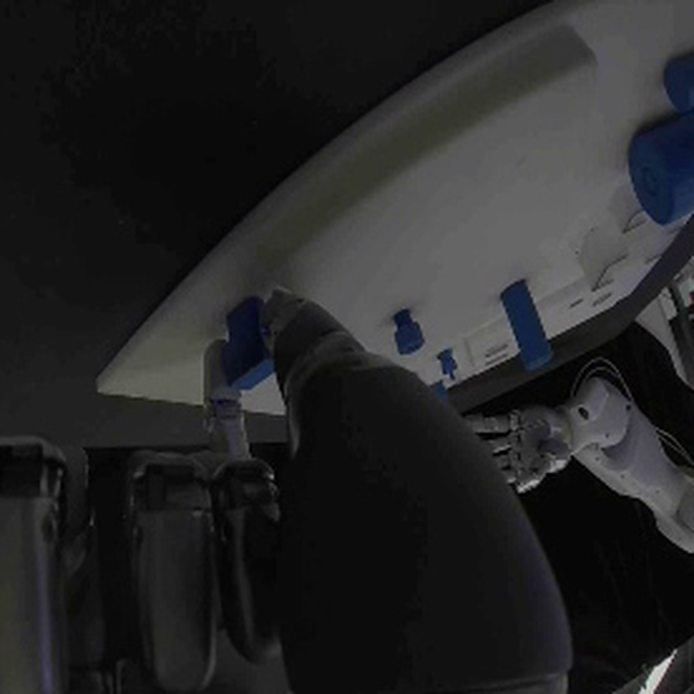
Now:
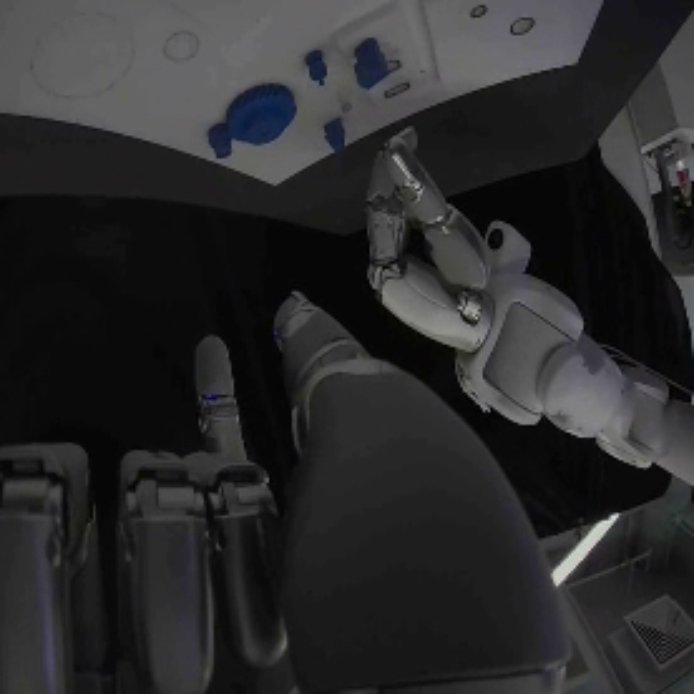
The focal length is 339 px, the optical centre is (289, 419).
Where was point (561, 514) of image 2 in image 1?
[625, 666]
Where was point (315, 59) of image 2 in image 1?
[448, 355]
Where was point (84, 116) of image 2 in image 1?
[247, 404]
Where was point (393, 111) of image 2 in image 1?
[484, 366]
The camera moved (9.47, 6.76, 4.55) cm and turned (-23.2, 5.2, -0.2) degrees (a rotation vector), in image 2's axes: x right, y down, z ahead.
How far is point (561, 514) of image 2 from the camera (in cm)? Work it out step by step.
In image 1: (625, 666)
Lens distortion: too large to triangulate
Depth ≈ 104.0 cm
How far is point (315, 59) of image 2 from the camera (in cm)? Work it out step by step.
In image 1: (448, 355)
Lens distortion: too large to triangulate
Depth ≈ 19.9 cm
